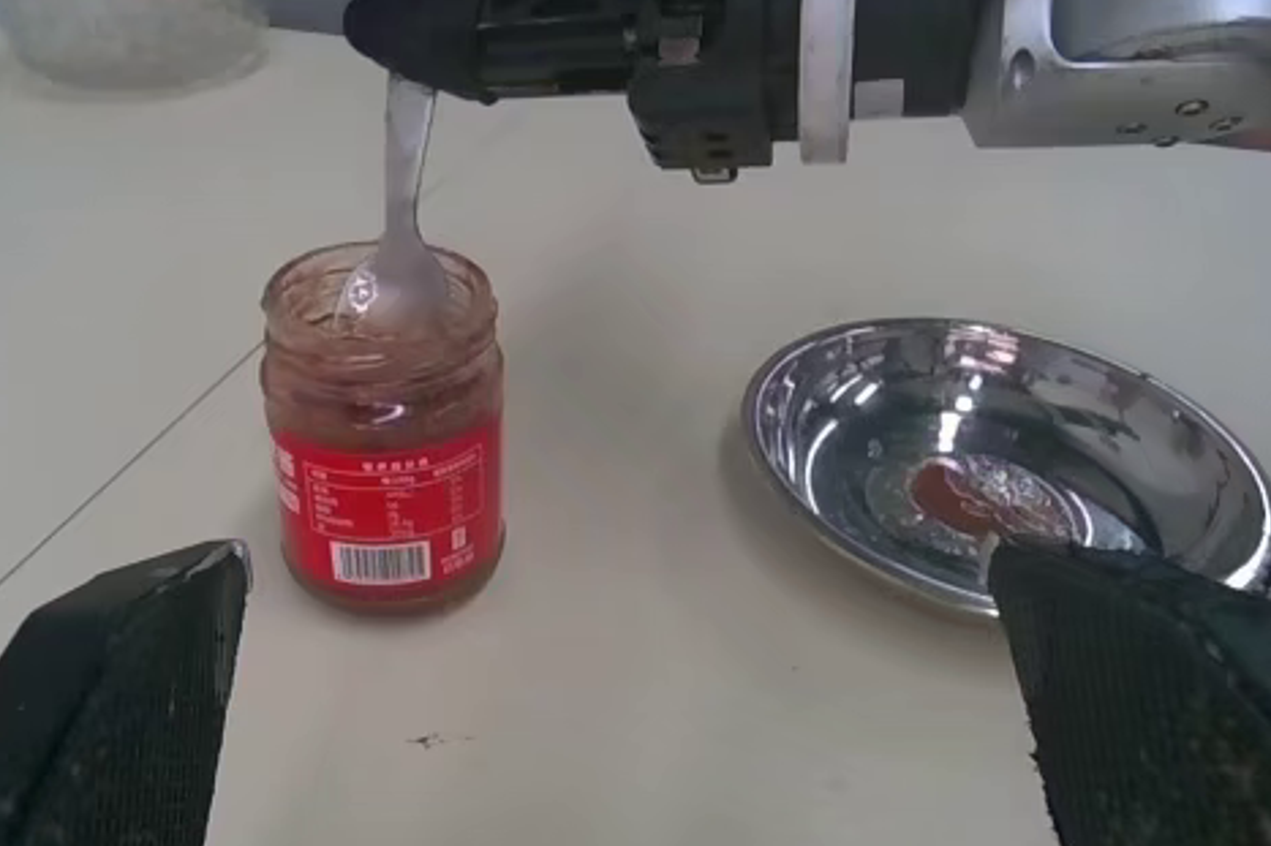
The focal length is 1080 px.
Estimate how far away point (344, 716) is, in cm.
25.0
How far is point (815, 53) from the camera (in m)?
0.206
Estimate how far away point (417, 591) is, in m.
0.269
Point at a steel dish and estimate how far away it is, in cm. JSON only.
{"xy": [1013, 452], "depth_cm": 32.6}
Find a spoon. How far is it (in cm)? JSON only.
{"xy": [401, 145], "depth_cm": 24.2}
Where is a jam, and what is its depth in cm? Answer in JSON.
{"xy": [382, 431], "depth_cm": 24.1}
